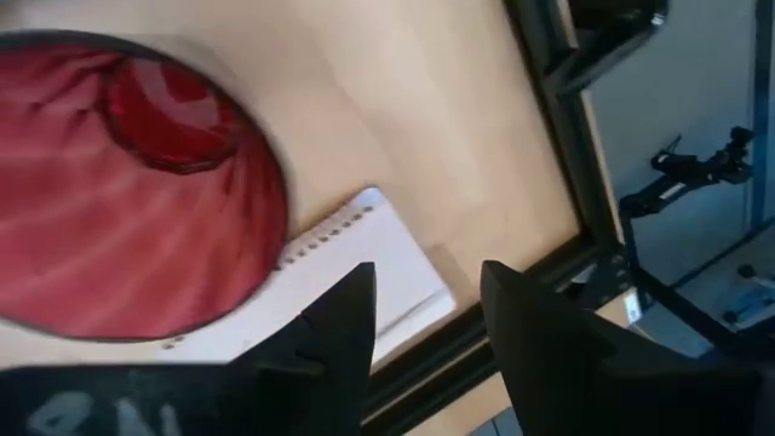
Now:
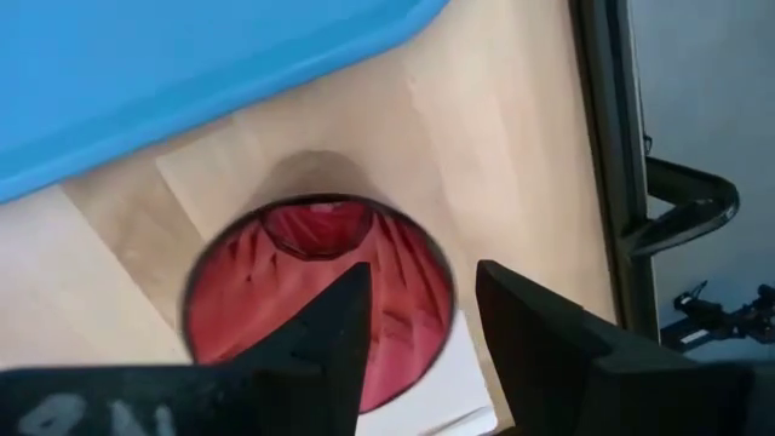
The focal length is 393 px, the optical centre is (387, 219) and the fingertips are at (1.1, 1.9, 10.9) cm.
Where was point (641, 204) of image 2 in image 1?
[560, 34]
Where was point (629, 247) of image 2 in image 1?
[554, 86]
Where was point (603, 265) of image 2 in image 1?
[537, 122]
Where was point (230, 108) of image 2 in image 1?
out of view
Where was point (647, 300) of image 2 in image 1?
[585, 145]
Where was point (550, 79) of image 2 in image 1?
out of view
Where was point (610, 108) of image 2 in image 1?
out of view
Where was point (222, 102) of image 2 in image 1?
out of view
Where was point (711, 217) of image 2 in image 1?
[640, 30]
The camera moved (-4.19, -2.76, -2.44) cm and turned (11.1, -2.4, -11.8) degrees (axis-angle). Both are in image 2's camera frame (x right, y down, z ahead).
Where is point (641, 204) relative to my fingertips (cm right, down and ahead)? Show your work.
Match in image 1: (560, 34)
Lens distortion: small
Without the rotation = (560, 34) rotated by (-11.1, 2.4, 11.8) degrees = (594, 155)
Parallax in y = 155 - 204 = -49 px
Pixels from centre = 155 - 219 = -64 px
Depth = (focal length * move down - pixels from centre * move ahead) / parallax = (393 * (-2.76) - (-64) * (-2.44)) / (-49) = (-1084.68 - 156.16) / (-49) = -1240.84 / (-49) = 25.3 cm
Right of the camera ≈ 16.5 cm
Down from the camera ≈ -1.0 cm
Offset = (right, down, depth) - fingertips = (16.5, -1.0, 25.3) - (1.1, 1.9, 10.9) = (15.4, -2.9, 14.4) cm
Between the fingers? no
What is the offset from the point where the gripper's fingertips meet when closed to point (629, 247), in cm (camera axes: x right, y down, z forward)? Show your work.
Match in image 1: (554, 86)
Lens distortion: small
Without the rotation = (554, 86) rotated by (-11.1, 2.4, 11.8) degrees = (583, 202)
Parallax in x = 583 - 629 = -46 px
Pixels from centre = 583 - 387 = 196 px
Depth = (focal length * move right - pixels from centre * move ahead) / parallax = (393 * (-4.19) - 196 * (-2.44)) / (-46) = (-1646.67 - (-478.24)) / (-46) = -1168.43 / (-46) = 25.4 cm
Right of the camera ≈ 15.8 cm
Down from the camera ≈ 1.9 cm
Offset = (right, down, depth) - fingertips = (15.8, 1.9, 25.4) - (1.1, 1.9, 10.9) = (14.7, 0.0, 14.5) cm
Between the fingers? no
